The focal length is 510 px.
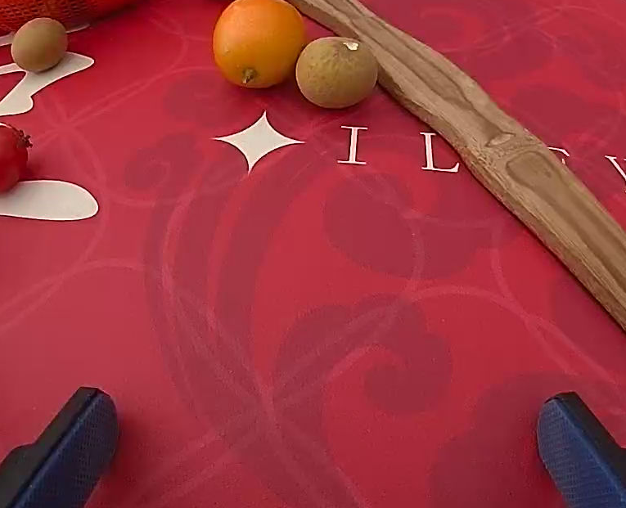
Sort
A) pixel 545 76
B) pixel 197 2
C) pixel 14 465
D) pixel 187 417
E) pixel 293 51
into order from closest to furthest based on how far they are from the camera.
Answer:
1. pixel 14 465
2. pixel 187 417
3. pixel 293 51
4. pixel 545 76
5. pixel 197 2

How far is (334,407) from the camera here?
0.114m

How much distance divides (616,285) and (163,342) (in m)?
0.123

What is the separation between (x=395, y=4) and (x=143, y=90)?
0.411 feet

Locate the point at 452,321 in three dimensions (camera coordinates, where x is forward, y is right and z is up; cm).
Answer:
(12.6, 3.6, -1.8)

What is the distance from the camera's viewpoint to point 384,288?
133 mm

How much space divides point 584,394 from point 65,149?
0.185 metres

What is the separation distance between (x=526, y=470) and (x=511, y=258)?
61mm

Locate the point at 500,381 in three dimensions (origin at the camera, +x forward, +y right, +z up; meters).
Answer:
(0.116, 0.046, -0.032)

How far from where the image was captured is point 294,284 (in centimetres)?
13.4

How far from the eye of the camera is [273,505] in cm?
10.1

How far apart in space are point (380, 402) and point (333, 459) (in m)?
0.018

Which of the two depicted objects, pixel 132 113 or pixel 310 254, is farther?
pixel 132 113

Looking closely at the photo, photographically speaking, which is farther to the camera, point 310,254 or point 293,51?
point 293,51

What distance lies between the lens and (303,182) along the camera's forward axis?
0.154 meters

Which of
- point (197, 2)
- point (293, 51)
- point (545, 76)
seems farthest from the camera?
point (197, 2)

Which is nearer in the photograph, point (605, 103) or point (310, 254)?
point (310, 254)

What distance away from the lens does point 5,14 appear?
0.628 feet

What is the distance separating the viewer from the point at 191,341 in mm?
124

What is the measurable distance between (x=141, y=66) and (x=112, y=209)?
7.8cm

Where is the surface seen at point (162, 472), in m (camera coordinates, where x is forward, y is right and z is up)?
(0.105, -0.035, -0.050)

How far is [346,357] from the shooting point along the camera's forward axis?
0.122 metres

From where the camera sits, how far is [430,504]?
10.0 cm
